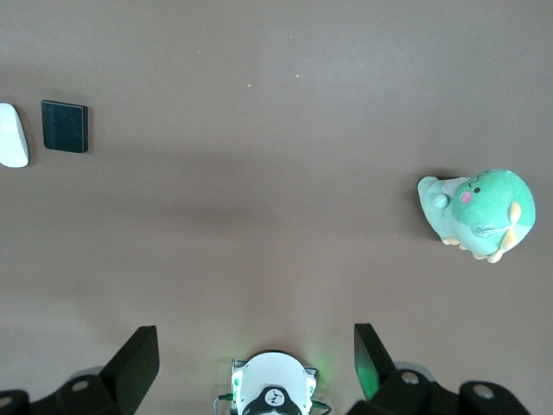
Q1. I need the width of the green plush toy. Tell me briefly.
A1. My estimate is 0.162 metres.

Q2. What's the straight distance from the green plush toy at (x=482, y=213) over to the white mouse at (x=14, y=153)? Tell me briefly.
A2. Straight line: 0.782 metres.

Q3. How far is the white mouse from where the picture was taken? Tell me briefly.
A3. 0.602 metres.

